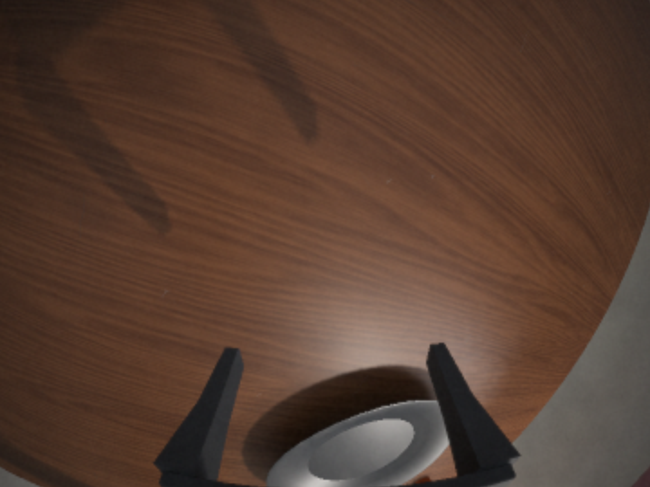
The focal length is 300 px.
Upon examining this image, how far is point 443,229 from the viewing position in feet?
0.609

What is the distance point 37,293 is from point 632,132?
0.603 metres

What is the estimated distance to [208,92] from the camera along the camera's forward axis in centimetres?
12.5

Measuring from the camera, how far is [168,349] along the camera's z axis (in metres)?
0.163

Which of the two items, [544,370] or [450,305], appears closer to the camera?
[450,305]

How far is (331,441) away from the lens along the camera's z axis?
0.228 m

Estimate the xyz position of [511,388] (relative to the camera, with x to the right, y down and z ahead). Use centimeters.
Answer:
(23.6, 18.2, 30.2)

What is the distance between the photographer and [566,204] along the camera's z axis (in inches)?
8.54

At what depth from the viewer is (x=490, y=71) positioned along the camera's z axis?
15.6cm

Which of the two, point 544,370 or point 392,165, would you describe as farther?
point 544,370

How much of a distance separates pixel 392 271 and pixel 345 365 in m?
0.076

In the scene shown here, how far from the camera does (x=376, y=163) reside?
159 millimetres

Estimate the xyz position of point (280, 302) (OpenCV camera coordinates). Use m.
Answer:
(-0.026, 0.034, 0.172)

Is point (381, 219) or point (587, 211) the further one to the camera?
point (587, 211)

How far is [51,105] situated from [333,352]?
0.227 metres

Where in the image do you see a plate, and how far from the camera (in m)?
[365,450], 0.248 m

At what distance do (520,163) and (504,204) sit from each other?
0.113 feet

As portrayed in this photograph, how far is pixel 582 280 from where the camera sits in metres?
0.272
